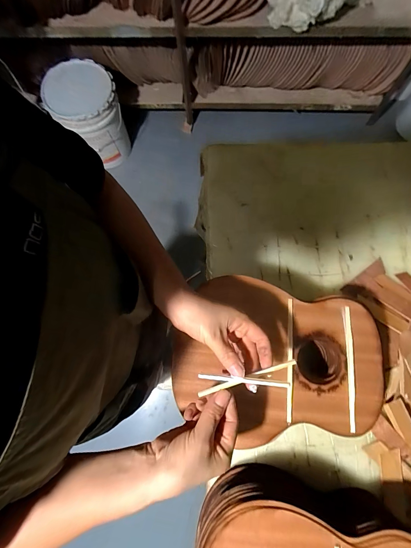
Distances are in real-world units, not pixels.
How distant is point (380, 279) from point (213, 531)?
1.638ft

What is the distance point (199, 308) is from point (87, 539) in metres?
1.529

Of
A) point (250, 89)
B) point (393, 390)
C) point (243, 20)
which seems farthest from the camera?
point (250, 89)

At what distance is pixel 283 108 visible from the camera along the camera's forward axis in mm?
1498

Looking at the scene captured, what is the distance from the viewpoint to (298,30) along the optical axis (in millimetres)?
1060

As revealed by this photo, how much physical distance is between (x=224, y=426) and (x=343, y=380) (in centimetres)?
19.8

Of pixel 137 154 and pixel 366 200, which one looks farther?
pixel 137 154

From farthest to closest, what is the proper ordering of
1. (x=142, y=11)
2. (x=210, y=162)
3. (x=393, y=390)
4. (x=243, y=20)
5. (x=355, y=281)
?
(x=142, y=11) > (x=243, y=20) > (x=210, y=162) > (x=355, y=281) > (x=393, y=390)

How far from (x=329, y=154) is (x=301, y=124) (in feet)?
3.976

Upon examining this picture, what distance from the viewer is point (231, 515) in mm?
373

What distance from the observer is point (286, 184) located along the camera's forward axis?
61.0cm

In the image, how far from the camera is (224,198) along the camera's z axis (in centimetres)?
60.6

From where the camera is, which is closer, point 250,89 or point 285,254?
point 285,254

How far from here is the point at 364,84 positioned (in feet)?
4.443

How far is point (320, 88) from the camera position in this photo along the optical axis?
55.73 inches

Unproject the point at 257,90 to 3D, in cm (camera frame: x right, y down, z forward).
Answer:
(26.9, -95.3, 146.0)

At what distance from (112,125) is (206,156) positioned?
35.73 inches

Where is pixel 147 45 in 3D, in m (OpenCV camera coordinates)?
(-0.285, -1.127, 1.390)

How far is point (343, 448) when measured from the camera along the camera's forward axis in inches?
19.13

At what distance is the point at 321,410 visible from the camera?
401mm

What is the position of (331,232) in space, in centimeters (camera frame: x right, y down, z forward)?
(26.0, -8.6, 58.2)

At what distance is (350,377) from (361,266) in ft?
0.812

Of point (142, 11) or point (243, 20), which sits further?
point (142, 11)
